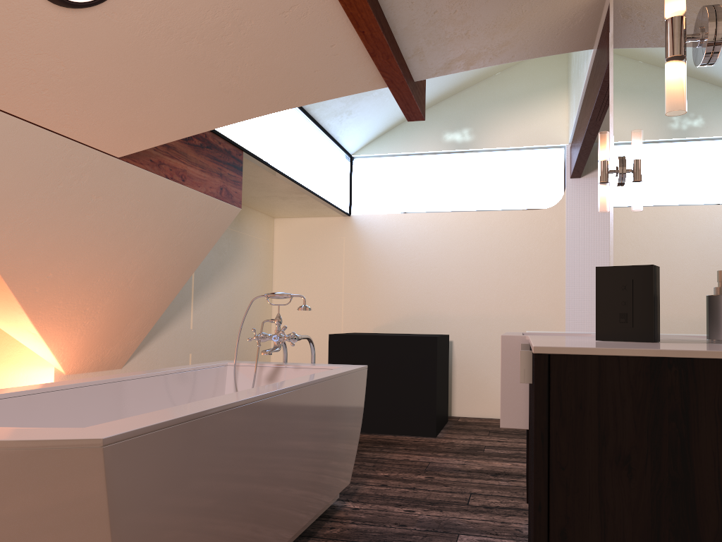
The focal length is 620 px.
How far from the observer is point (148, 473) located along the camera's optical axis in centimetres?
134

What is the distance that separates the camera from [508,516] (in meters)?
2.88

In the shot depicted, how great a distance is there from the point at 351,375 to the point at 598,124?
99.5 inches

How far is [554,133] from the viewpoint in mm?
5757

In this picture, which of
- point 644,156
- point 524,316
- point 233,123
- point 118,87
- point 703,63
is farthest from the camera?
point 524,316

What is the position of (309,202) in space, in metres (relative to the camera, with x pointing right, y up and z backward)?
(-0.46, 0.82, -5.50)

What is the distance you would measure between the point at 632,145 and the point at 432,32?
1086 millimetres

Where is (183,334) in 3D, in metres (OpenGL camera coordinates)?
(-1.33, -0.29, -4.68)

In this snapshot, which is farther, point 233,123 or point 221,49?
point 233,123

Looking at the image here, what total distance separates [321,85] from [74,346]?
1.89m

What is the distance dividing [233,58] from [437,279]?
3788mm

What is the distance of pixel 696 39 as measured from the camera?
1363 mm

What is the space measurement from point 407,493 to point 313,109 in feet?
10.2

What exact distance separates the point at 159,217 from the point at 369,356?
2.22 metres

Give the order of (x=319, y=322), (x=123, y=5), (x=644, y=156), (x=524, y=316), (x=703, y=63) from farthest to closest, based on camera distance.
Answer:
1. (x=319, y=322)
2. (x=524, y=316)
3. (x=644, y=156)
4. (x=123, y=5)
5. (x=703, y=63)

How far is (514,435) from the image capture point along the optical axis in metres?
4.92

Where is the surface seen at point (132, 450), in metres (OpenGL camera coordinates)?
(-0.47, -0.32, -1.28)

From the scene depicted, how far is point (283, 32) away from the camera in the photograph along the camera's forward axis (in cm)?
239

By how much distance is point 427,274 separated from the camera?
594 centimetres

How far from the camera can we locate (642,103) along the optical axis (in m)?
2.09

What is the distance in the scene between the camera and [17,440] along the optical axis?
1.16 m

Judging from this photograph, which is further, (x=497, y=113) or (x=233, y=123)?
(x=497, y=113)
